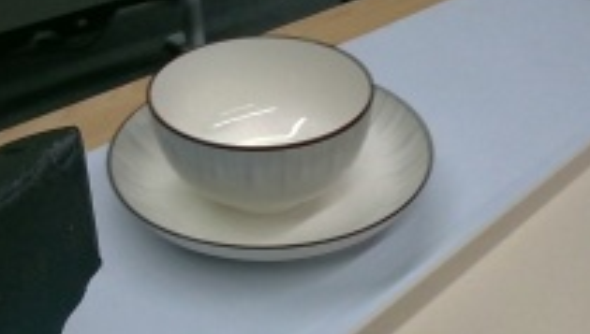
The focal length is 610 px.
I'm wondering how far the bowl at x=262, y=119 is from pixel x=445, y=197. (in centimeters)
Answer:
Approximately 11.8 cm
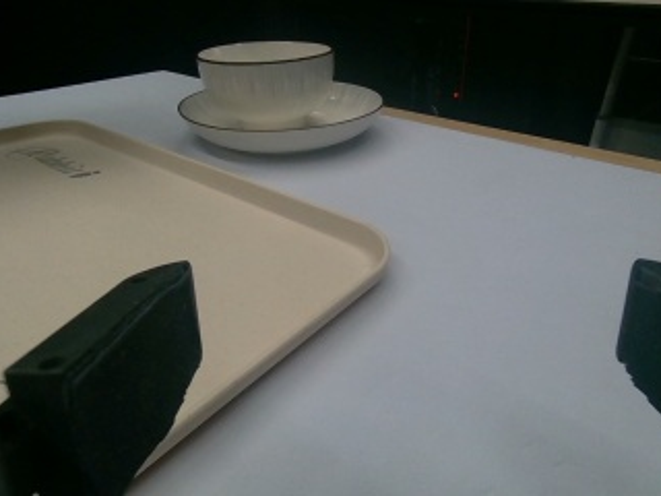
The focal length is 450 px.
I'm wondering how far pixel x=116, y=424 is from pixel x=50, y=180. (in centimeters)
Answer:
Approximately 32.1 cm
